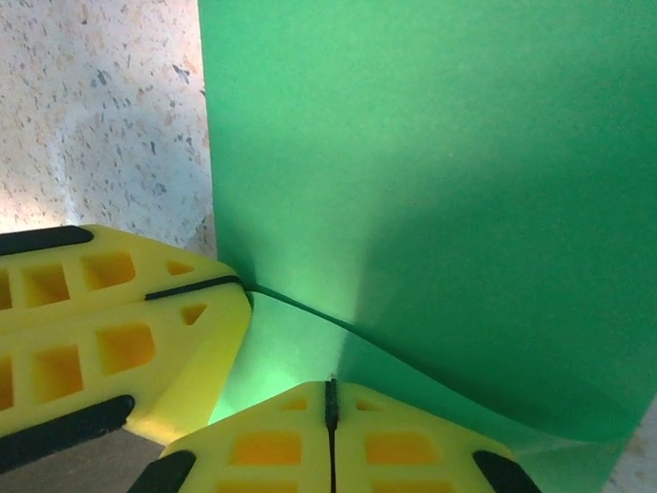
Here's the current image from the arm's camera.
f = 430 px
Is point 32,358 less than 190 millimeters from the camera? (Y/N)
Y
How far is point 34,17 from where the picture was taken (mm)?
142 millimeters.
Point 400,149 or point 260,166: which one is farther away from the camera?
That's point 260,166.
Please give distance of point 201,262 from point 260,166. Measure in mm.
~27 millimeters
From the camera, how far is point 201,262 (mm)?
It's about 103 millimeters away.
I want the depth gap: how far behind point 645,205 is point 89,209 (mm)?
Roughly 104 millimeters.
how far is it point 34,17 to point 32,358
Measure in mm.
About 125 millimeters, straight-line.
